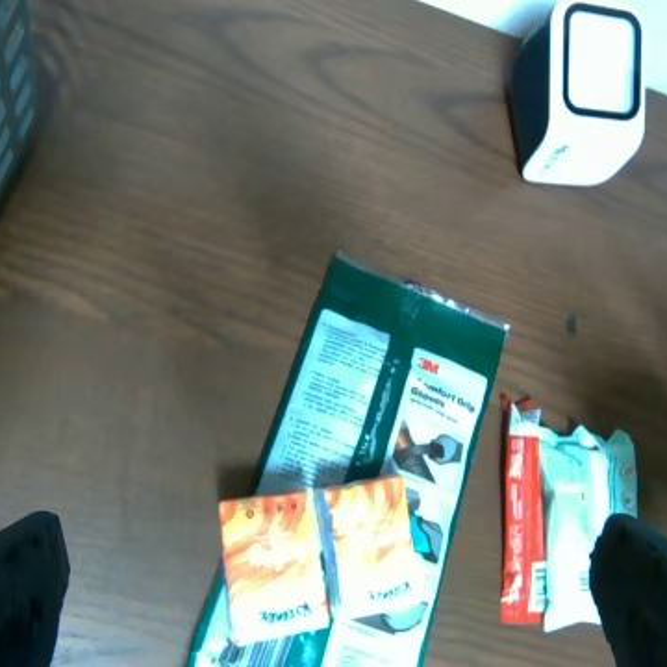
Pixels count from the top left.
Going left to right through the image, is the red stick packet at pixel 525,566 the first of the red stick packet at pixel 525,566 and the green packet at pixel 388,388 you would count?
no
If the gripper moved sideways into the red stick packet at pixel 525,566, which side of the gripper, right or left, would trail behind the contact, as the camera sees it?
left
